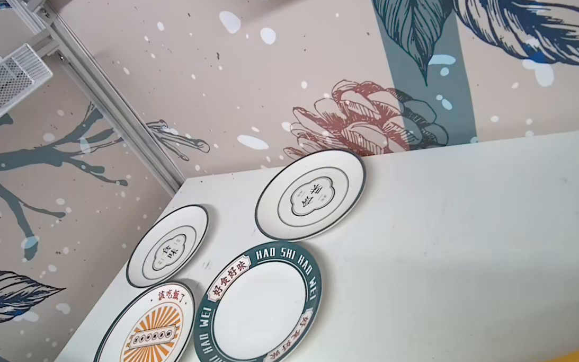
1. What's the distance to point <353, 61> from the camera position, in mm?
Approximately 507 millimeters.
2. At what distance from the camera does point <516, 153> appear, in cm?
Approximately 44.0 centimeters.
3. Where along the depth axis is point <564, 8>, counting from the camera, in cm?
Approximately 38.6 centimeters.
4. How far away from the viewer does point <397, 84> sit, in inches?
Approximately 19.8 inches.
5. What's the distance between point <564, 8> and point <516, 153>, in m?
Approximately 0.138 meters.
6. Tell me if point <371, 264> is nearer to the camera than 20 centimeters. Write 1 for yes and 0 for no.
0
